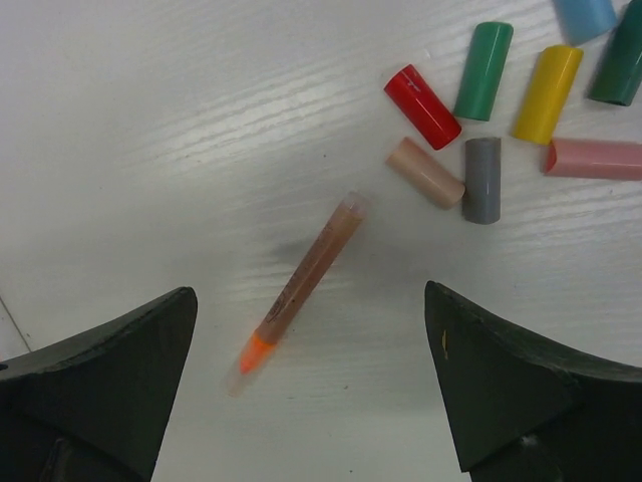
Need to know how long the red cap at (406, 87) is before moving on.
roughly 3.0 centimetres
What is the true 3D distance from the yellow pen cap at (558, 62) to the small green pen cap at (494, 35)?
roughly 2.2 centimetres
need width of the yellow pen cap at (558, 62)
roughly 1.2 centimetres
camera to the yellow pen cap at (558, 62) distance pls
roughly 12.7 centimetres
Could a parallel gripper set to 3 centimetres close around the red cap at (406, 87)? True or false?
true
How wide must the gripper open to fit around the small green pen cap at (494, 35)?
roughly 1.2 centimetres
